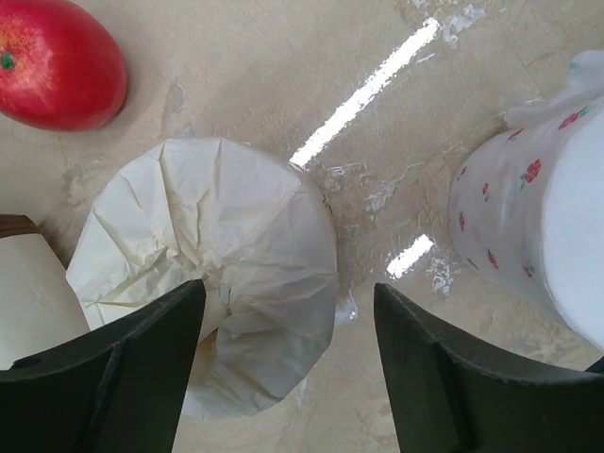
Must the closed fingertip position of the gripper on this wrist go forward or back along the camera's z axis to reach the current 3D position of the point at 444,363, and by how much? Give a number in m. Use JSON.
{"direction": "back", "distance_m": 0.072}

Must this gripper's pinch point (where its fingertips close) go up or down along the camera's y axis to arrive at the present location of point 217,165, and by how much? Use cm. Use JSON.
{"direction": "up", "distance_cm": 4.9}

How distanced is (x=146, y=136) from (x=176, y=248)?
0.493ft

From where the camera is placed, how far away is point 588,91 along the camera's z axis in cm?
13.7

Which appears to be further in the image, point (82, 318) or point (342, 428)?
point (342, 428)

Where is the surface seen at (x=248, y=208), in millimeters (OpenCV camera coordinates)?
(-22, -8, 140)

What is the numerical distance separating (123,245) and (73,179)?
0.538 feet

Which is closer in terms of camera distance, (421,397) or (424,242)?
(421,397)

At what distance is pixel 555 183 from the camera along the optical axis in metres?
0.128

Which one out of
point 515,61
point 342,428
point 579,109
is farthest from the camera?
point 342,428

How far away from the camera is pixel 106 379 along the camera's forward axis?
7.4 centimetres

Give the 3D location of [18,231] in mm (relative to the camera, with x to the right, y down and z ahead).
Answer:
(-185, 1, 233)

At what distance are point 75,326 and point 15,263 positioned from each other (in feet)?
0.167

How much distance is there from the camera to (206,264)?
0.472ft

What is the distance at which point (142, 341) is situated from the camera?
0.090 m

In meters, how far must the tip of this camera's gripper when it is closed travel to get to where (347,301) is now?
0.118

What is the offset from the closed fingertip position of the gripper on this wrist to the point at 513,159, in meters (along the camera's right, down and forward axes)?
(0.100, -0.055, 0.014)

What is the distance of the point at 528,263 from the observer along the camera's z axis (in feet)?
0.462

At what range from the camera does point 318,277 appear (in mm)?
140

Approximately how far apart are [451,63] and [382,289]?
173 millimetres

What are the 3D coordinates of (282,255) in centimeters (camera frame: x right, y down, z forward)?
(-0.9, 1.0, 13.8)

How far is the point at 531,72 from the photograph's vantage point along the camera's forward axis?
22.9cm

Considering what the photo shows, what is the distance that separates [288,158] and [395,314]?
6.37 inches

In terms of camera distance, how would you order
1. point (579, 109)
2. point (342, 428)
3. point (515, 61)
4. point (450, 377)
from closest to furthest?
point (450, 377)
point (579, 109)
point (515, 61)
point (342, 428)

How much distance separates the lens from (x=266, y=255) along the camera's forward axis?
137 mm

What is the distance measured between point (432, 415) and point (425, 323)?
0.079 feet
